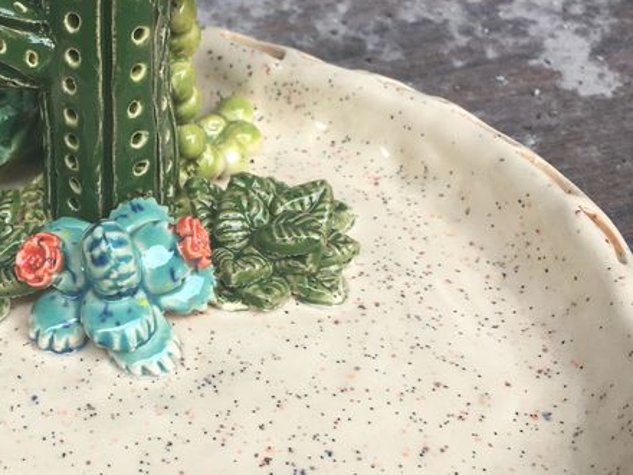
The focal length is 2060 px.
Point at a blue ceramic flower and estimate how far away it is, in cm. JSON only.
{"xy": [118, 282], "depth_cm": 41.8}
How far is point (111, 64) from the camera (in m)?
0.41
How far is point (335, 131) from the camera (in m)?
0.48
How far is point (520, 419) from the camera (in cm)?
41.7
